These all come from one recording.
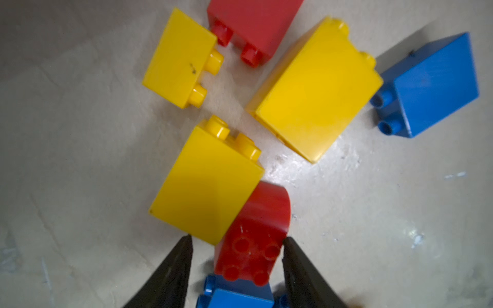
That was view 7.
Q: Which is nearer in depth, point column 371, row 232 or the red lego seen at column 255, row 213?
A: red lego seen at column 255, row 213
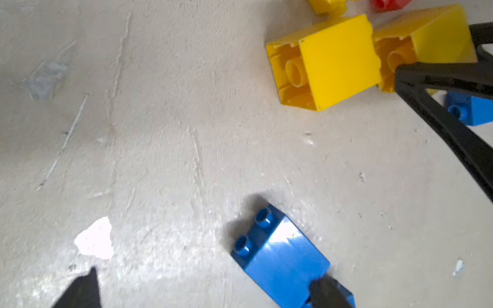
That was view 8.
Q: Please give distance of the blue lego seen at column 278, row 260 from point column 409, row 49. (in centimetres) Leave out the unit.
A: 11
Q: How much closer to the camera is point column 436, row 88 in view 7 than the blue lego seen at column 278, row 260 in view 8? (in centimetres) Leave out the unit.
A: 12
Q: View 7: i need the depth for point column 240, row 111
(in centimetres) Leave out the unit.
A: 9
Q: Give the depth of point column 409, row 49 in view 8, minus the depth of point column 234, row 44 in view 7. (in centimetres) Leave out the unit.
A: 12
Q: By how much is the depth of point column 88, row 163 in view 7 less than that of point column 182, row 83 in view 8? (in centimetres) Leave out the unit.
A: 9
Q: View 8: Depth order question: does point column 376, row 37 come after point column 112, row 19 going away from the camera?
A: Yes.
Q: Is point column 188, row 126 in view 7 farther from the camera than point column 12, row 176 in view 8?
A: No.
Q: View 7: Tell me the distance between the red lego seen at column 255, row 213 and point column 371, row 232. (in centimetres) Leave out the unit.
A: 9
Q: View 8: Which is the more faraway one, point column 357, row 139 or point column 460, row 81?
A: point column 357, row 139
